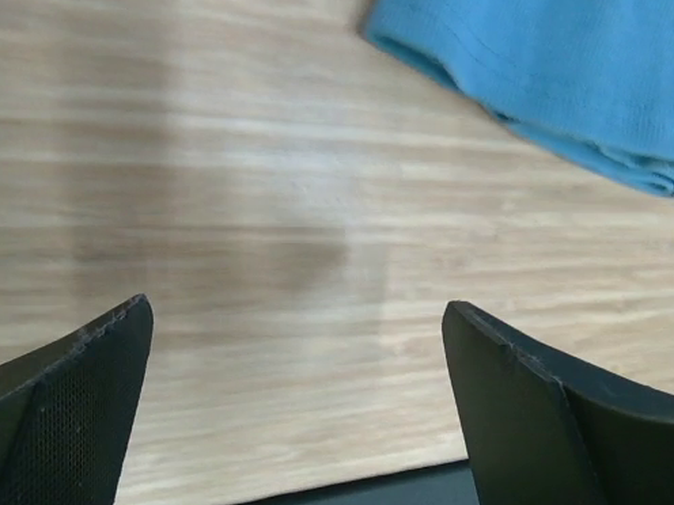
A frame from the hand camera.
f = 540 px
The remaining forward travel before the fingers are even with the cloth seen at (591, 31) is 10.1 centimeters.
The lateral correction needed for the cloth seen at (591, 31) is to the right.
